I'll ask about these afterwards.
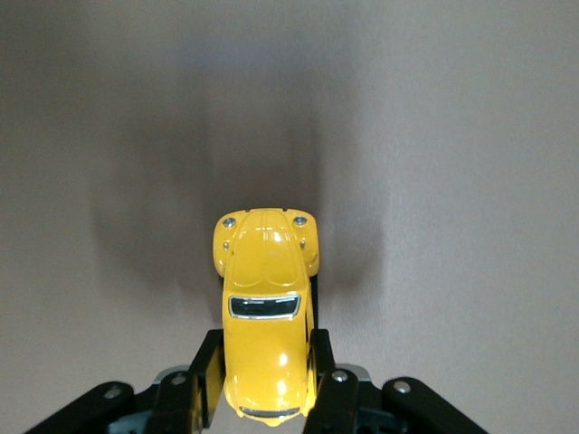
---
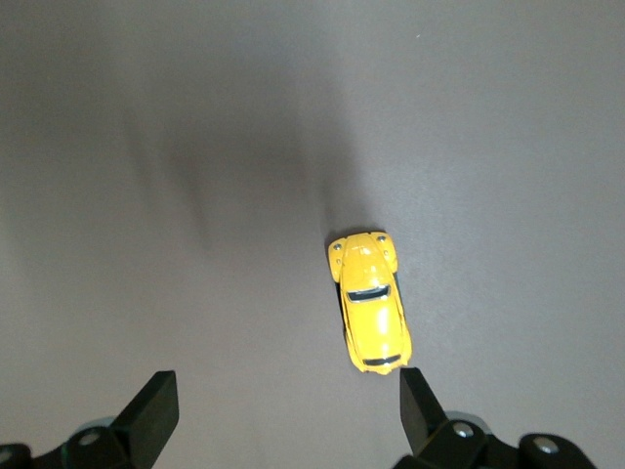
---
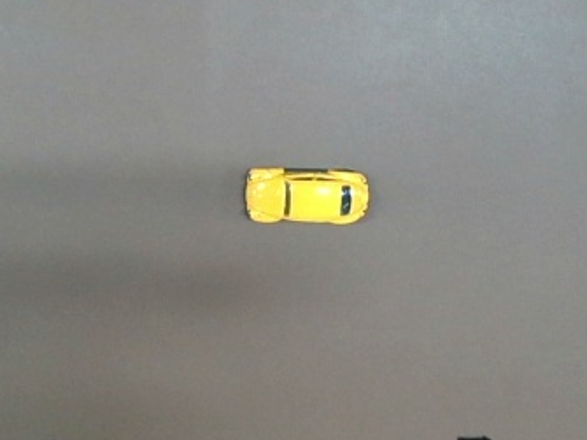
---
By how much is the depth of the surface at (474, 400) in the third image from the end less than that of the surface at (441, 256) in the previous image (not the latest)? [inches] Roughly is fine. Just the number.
4
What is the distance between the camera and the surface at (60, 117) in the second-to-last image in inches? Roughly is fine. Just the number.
11
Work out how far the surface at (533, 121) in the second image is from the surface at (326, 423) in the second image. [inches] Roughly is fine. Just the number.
11
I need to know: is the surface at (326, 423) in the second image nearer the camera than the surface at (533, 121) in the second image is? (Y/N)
N
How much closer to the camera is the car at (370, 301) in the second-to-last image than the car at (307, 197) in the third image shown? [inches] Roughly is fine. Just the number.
13
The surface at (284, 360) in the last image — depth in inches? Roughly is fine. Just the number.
25
